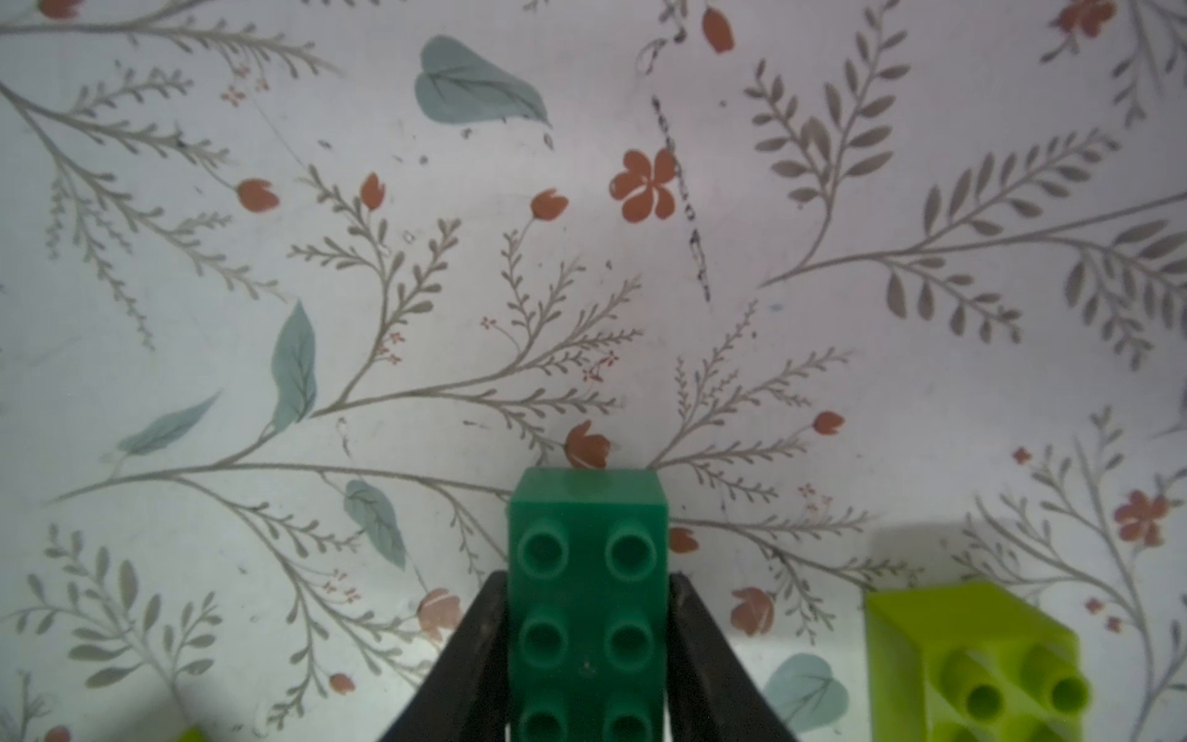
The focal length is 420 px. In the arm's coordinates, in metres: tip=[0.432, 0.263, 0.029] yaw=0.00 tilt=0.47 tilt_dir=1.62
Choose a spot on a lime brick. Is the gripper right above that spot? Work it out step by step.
Lime brick: at (975, 669)
Spot straight below the gripper: (591, 599)
Offset right in the image ≈ 0.076 m
Offset up in the image ≈ -0.006 m
Image right, in the arm's axes = (cos(yaw), sin(yaw)) = (cos(0.00), sin(0.00)) = (1.000, 0.000)
Image up, in the arm's axes = (-sin(yaw), cos(yaw)) = (0.000, 1.000)
Move = offset right × image right + offset up × image up = 0.076 × (1.000, 0.000) + (-0.006) × (0.000, 1.000) = (0.076, -0.006) m
Goal = tip + move = (0.432, 0.263) + (0.076, -0.006) = (0.508, 0.257) m
Length of the move = √(0.076² + (-0.006)²) = 0.076 m
Lined up (within 0.02 m)? 0.076 ≥ 0.02, so no
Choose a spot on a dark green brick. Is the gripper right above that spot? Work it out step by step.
Dark green brick: at (588, 514)
Spot straight below the gripper: (591, 599)
Offset right in the image ≈ -0.001 m
Offset up in the image ≈ 0.023 m
Image right, in the arm's axes = (cos(yaw), sin(yaw)) = (cos(0.00), sin(0.00)) = (1.000, 0.000)
Image up, in the arm's axes = (-sin(yaw), cos(yaw)) = (0.000, 1.000)
Move = offset right × image right + offset up × image up = -0.001 × (1.000, 0.000) + 0.023 × (0.000, 1.000) = (-0.001, 0.023) m
Goal = tip + move = (0.432, 0.263) + (-0.001, 0.023) = (0.431, 0.286) m
Length of the move = √((-0.001)² + 0.023²) = 0.023 m
Lined up (within 0.02 m)? 0.023 ≥ 0.02, so no
